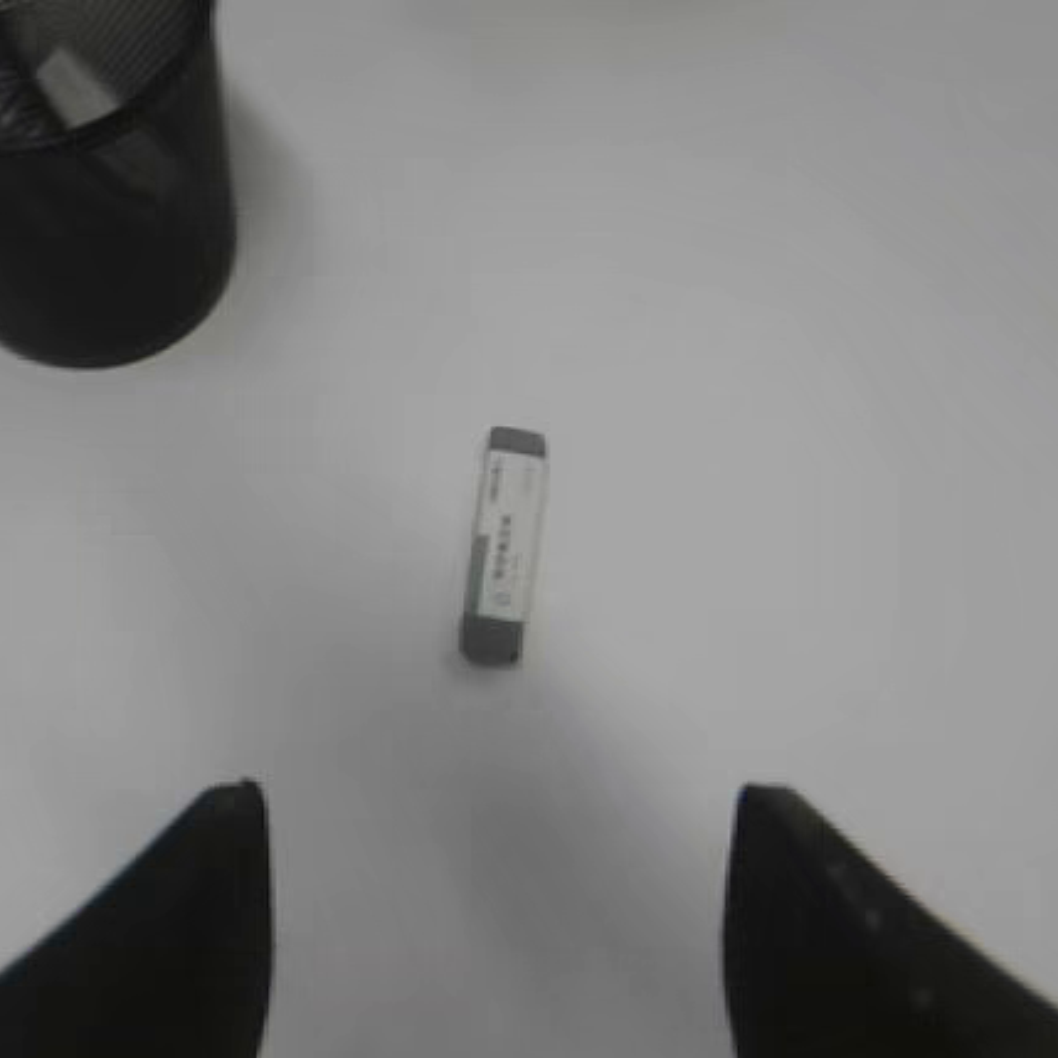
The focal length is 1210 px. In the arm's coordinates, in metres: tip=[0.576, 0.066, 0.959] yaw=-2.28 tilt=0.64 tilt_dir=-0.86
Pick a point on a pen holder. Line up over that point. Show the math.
Pen holder: pixel (85, 240)
Where the gripper would land: (402, 888)
Offset right in the picture ≈ -0.077 m
Offset up in the picture ≈ 0.139 m
Picture right, in the arm's axes = (cos(yaw), sin(yaw)) = (cos(-2.28), sin(-2.28)) = (-0.651, -0.759)
Picture up, in the arm's axes = (-sin(yaw), cos(yaw)) = (0.759, -0.651)
Move = offset right × picture right + offset up × picture up = -0.077 × (-0.651, -0.759) + 0.139 × (0.759, -0.651) = (0.156, -0.032) m
Target = tip + move = (0.576, 0.066) + (0.156, -0.032) = (0.732, 0.034) m
Distance to move = √(0.156² + (-0.032)²) = 0.159 m
Lined up before the move (within 0.02 m)? 0.159 ≥ 0.02, so no
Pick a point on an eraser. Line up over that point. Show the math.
Eraser: pixel (511, 504)
Where the gripper would land: (402, 888)
Offset right in the picture ≈ 0.025 m
Offset up in the picture ≈ 0.097 m
Picture right, in the arm's axes = (cos(yaw), sin(yaw)) = (cos(-2.28), sin(-2.28)) = (-0.651, -0.759)
Picture up, in the arm's axes = (-sin(yaw), cos(yaw)) = (0.759, -0.651)
Move = offset right × picture right + offset up × picture up = 0.025 × (-0.651, -0.759) + 0.097 × (0.759, -0.651) = (0.057, -0.082) m
Target = tip + move = (0.576, 0.066) + (0.057, -0.082) = (0.633, -0.016) m
Distance to move = √(0.057² + (-0.082)²) = 0.100 m
Lined up before the move (within 0.02 m)? 0.100 ≥ 0.02, so no
